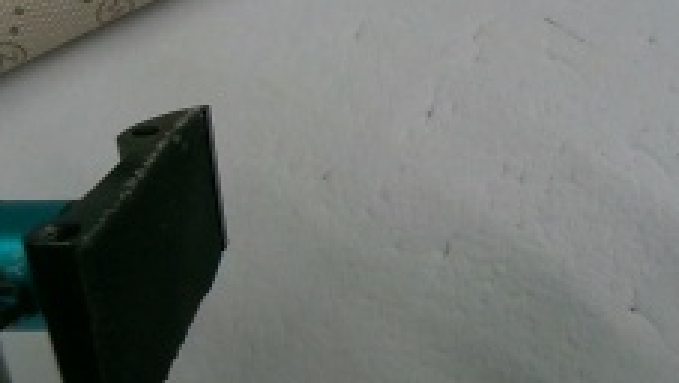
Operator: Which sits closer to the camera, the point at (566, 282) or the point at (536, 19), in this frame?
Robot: Looks like the point at (566, 282).
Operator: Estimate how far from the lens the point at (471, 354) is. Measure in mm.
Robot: Its depth is about 114 mm.
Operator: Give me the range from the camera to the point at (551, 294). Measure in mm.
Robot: That's 120 mm.
